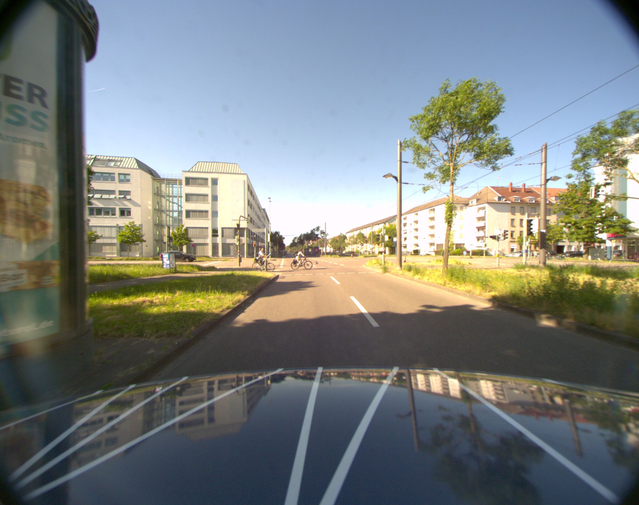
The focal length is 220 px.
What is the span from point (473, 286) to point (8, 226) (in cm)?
936

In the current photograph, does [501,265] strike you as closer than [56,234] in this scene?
No

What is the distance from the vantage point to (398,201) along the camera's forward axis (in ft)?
47.1

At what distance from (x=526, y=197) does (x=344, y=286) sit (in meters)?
76.8

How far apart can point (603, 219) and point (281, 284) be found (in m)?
35.3

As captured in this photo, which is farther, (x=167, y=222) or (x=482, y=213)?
(x=482, y=213)

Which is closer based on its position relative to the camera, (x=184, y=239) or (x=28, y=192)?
(x=28, y=192)

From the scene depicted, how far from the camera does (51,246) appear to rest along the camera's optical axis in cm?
233

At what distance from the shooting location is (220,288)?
27.5ft

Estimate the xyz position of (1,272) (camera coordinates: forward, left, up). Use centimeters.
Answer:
(205, 291, -16)

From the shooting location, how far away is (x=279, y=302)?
24.4 ft

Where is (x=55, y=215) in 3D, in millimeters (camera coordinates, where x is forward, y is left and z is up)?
(2382, 2818, 417)

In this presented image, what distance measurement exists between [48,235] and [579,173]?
67.5 ft

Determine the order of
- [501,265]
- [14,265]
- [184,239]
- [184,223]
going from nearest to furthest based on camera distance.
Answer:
[14,265] < [501,265] < [184,239] < [184,223]

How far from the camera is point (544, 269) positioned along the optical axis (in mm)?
13161

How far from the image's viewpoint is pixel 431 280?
943cm

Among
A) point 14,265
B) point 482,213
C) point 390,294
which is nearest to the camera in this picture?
point 14,265

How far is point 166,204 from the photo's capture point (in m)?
51.3

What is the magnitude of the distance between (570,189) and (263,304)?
39.5m

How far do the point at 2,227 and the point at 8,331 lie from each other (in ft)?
3.12

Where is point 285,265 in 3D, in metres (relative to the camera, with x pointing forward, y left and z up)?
(25.74, 4.04, -1.16)

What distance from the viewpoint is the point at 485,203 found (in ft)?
193

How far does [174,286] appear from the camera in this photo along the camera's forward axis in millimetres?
8663
